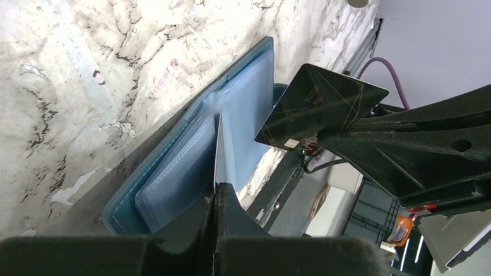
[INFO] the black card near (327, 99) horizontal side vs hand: Right
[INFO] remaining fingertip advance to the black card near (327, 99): 5.1 centimetres
